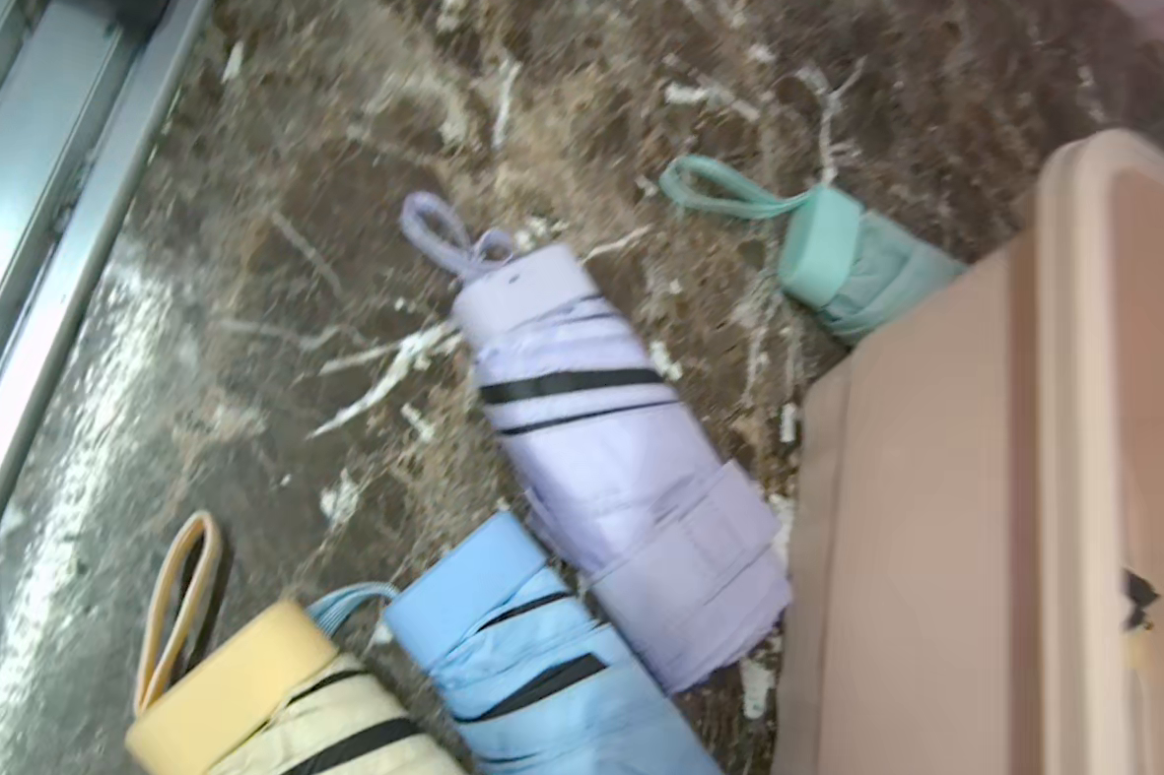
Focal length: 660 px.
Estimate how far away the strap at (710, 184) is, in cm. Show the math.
Real span ≈ 6.9 cm
Edge pixels: (661, 175), (801, 202)
Span in pixels = sqrt((801 - 661)^2 + (202 - 175)^2) = 143 px
Distance from the camera = focal length * real span / span in pixels = 660 * 6.9 / 143 = 31.8 cm
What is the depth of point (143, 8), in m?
0.230
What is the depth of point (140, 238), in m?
0.222
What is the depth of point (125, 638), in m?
0.200
